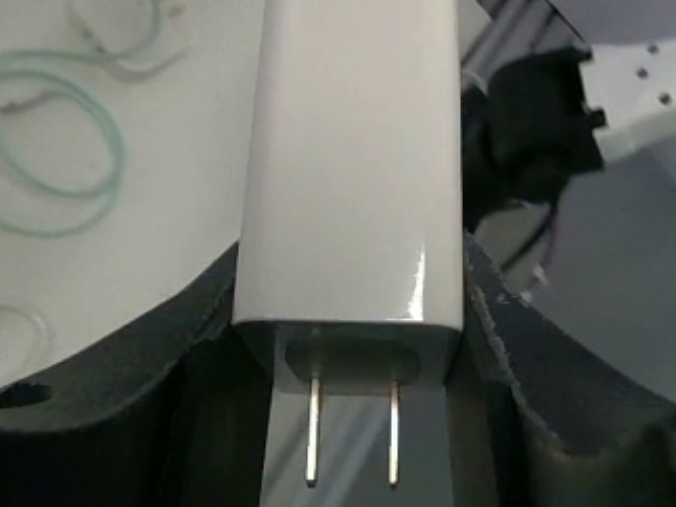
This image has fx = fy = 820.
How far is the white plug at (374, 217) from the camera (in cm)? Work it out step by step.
True size ≈ 2.8 cm
Opposite edges: (243, 217), (461, 217)
Size in pixels = 461 − 243 = 218 px
Depth = focal length × true size / size in pixels = 820 × 2.8 / 218 = 10.5 cm
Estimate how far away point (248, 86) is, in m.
0.557
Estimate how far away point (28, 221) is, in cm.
42.9
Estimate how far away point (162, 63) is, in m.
0.504
